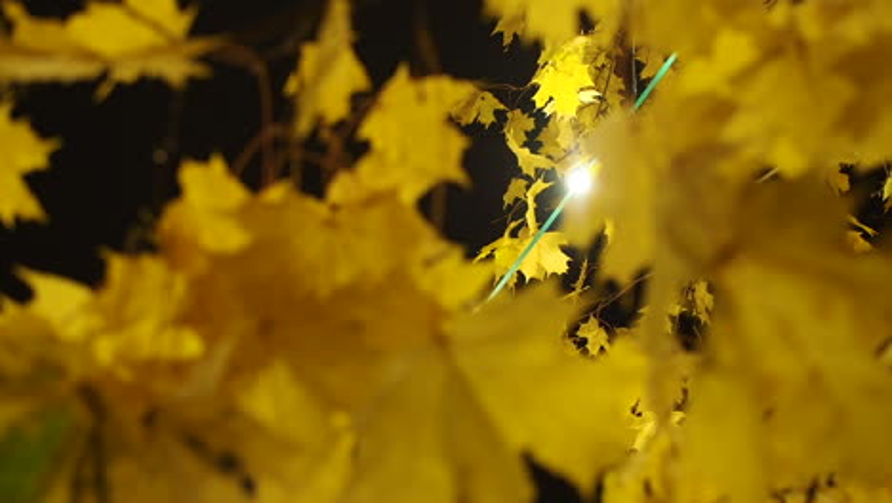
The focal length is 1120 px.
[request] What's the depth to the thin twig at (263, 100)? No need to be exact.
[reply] 58 cm
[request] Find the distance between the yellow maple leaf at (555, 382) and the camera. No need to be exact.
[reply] 56 cm
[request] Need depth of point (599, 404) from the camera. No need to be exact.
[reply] 56 cm
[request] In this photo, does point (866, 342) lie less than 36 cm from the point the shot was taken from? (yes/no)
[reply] no
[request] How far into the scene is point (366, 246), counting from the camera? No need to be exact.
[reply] 56 cm
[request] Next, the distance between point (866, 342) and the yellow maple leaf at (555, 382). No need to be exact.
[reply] 16 cm
